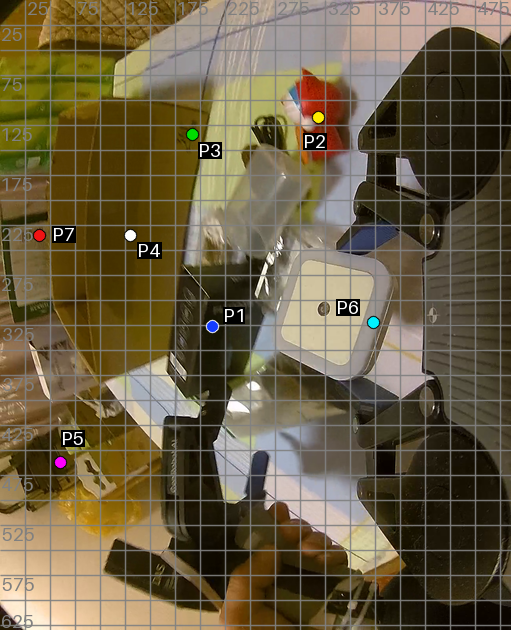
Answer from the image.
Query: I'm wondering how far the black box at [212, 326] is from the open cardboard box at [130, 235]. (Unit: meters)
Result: 0.138
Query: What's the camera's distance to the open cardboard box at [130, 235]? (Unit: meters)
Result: 0.273
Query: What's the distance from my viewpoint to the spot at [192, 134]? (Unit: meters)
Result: 0.265
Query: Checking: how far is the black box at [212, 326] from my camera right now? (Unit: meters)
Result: 0.243
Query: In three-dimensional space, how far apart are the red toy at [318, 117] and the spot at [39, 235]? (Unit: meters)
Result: 0.494
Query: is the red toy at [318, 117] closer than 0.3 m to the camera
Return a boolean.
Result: true
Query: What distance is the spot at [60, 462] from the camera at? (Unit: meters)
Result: 1.378
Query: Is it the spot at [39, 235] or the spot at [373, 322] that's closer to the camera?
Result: spot at [373, 322]
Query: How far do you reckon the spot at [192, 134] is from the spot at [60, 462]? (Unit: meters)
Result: 2.067
